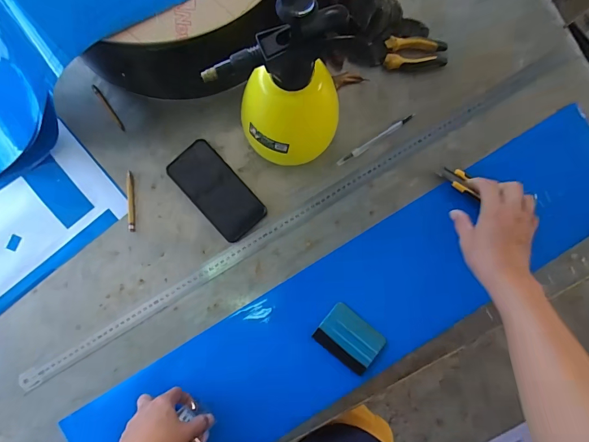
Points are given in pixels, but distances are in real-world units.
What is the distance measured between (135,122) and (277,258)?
32.8 centimetres

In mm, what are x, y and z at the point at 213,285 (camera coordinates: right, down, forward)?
(-128, 102, 578)

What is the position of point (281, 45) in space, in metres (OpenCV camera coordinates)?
(-0.013, -0.165, 0.344)

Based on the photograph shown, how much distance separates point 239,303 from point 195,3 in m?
0.418

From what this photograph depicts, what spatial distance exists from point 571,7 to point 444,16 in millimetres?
1236

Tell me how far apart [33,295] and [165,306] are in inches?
8.02

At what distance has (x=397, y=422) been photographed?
1.249 meters

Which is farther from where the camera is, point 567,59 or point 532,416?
point 567,59

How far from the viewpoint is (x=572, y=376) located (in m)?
0.357

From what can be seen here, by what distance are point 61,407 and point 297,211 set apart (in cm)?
46.6

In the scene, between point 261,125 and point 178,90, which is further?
point 178,90

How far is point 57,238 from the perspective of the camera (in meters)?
0.579

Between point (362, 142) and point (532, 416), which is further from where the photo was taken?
point (362, 142)

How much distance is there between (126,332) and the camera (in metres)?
0.569

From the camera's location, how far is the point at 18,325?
0.565 metres

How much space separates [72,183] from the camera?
1.914ft

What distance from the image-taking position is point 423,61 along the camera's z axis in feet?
1.970

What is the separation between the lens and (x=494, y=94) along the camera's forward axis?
612 millimetres

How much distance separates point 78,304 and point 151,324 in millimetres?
116

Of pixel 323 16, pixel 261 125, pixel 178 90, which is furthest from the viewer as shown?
pixel 178 90

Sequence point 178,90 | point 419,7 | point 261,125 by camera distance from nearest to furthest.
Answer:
1. point 261,125
2. point 178,90
3. point 419,7

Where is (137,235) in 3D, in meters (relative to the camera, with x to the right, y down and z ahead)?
(-0.249, 0.023, 0.581)

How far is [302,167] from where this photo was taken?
0.595 m
